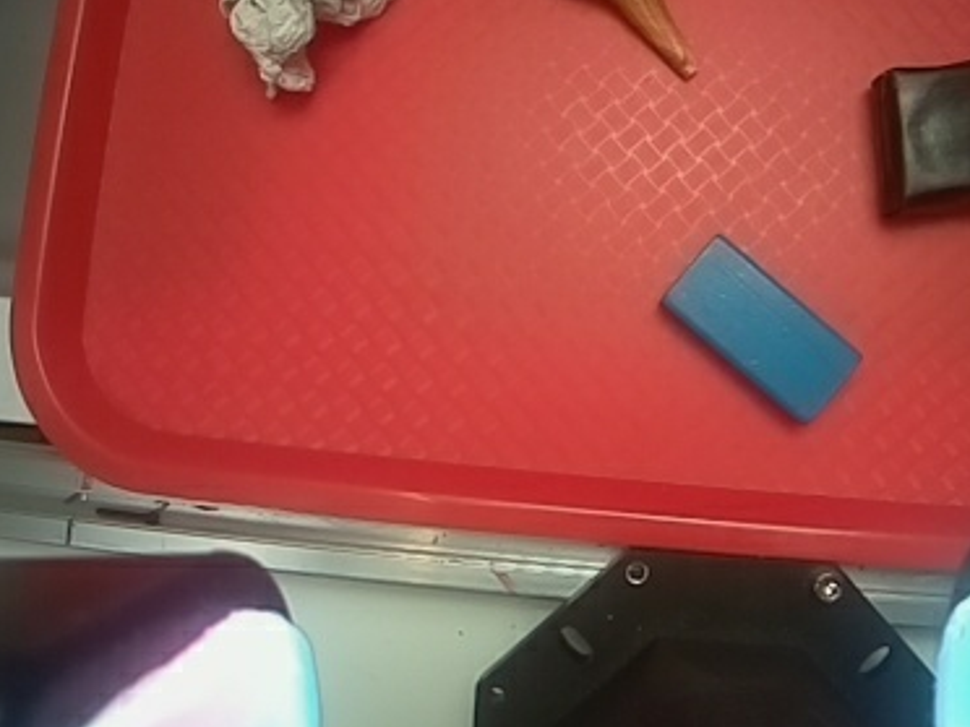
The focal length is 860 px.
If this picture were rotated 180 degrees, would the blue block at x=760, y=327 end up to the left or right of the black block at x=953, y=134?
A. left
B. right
B. right
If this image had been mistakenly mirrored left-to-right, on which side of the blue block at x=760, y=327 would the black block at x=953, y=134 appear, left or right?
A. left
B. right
A. left
